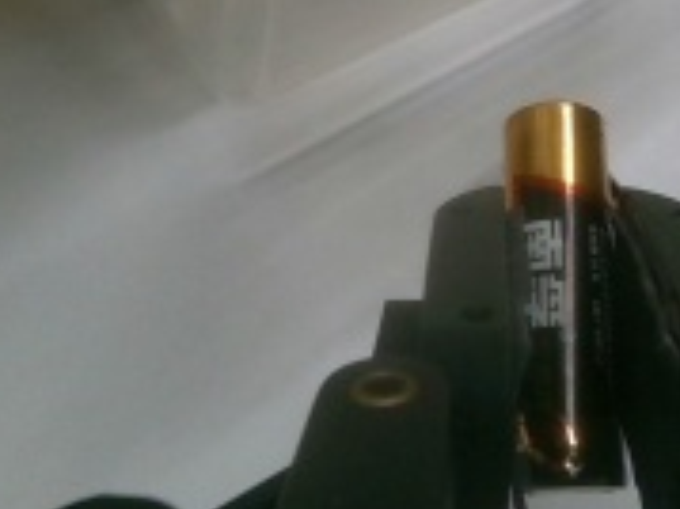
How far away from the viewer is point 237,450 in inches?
5.99

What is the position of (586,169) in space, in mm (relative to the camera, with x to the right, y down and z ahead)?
(27, -9, 88)

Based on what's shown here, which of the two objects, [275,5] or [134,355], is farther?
[134,355]

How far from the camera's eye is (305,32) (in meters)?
0.136

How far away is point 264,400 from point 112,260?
0.038m

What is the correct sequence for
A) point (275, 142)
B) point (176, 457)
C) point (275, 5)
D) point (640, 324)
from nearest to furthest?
point (640, 324) < point (275, 5) < point (176, 457) < point (275, 142)

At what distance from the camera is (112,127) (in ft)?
0.559

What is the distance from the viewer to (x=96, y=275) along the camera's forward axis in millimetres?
160

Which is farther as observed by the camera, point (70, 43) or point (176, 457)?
point (70, 43)

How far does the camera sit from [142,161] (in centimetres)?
16.9

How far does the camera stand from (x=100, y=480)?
0.147 m

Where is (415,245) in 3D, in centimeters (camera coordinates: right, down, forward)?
(1.6, -0.2, 17.1)

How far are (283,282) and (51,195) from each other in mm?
45

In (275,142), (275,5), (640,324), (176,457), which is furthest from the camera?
(275,142)

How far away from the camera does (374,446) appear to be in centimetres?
6.4

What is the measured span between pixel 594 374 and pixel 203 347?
0.291 ft

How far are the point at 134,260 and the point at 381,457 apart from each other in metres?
0.107

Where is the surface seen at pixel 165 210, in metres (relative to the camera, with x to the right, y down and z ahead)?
(-0.033, -0.009, 0.166)

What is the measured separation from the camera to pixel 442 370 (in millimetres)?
74

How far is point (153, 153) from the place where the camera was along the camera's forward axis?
17.0 cm

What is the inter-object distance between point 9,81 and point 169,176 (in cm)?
3.6

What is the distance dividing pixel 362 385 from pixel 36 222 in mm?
107
